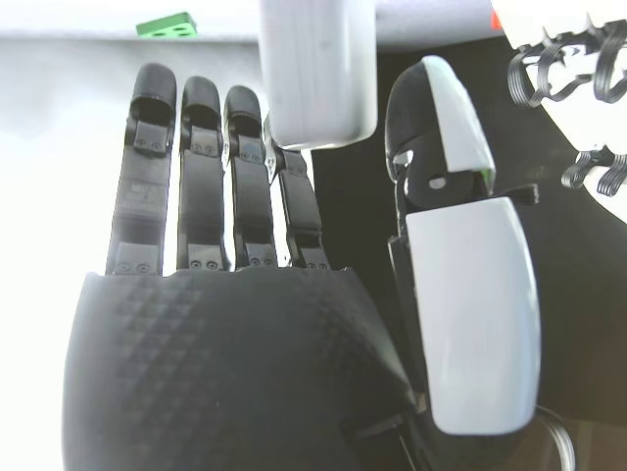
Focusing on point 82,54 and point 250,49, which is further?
point 250,49

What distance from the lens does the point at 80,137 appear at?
0.283m

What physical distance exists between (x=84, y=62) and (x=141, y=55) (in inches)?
2.20

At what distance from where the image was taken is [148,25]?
0.815 feet

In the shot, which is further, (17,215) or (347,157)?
(347,157)

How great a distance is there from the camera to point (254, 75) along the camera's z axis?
40.6cm

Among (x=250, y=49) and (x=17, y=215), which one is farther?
(x=250, y=49)

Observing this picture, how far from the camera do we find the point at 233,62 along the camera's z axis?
1.252 ft

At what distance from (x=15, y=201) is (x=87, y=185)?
5.9 cm

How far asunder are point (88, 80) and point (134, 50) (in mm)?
58

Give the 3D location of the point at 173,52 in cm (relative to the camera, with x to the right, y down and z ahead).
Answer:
(-15.5, -22.0, 33.1)

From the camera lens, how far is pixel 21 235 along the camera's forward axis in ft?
0.859

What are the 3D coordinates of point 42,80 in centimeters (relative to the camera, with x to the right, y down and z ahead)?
(-23.8, -15.0, 25.5)

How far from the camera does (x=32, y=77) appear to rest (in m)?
0.250

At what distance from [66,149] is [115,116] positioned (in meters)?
0.057

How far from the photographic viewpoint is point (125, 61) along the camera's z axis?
0.300 m

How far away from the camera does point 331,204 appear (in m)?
0.526

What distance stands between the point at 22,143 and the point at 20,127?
0.014 m

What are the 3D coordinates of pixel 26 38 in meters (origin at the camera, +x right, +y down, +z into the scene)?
(-0.243, -0.180, 0.242)

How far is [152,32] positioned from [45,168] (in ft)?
0.500

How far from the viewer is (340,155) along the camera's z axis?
0.503 meters
